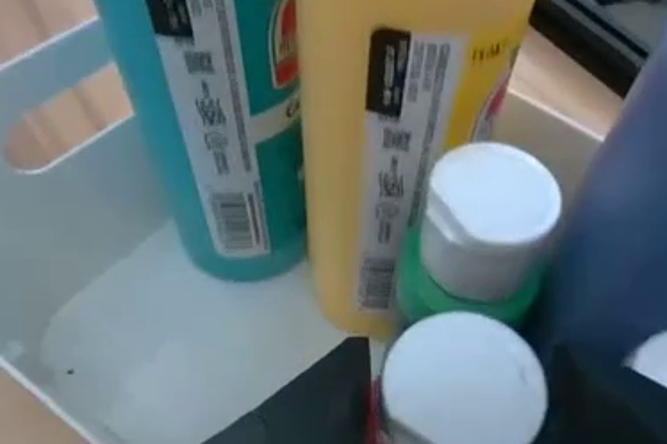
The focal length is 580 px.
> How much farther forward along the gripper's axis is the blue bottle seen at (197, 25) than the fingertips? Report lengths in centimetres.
4.1
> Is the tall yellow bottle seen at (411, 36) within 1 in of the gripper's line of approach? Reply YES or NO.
NO
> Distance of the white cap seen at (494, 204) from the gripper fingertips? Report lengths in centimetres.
3.7
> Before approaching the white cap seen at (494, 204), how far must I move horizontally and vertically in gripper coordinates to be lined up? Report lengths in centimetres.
right: 0.5; up: 3.3
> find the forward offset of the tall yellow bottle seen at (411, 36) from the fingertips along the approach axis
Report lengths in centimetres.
2.3
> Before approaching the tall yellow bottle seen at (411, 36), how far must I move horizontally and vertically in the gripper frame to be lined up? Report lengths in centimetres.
left: 1.2; up: 6.3
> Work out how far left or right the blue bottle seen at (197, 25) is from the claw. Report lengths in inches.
left: 2.3
